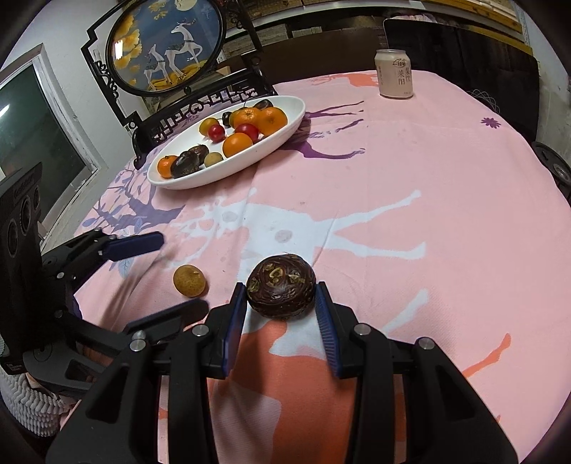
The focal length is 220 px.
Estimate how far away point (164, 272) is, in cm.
18.2
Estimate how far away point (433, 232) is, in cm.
12.7
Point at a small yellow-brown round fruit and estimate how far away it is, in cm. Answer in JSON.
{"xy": [189, 279], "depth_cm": 14.7}
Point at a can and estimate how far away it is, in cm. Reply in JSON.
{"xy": [391, 63], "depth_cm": 24.2}
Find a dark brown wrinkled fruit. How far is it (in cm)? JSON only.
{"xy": [280, 286], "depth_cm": 11.3}
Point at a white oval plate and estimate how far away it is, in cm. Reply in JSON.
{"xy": [292, 105], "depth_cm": 29.9}
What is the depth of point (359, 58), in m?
0.765
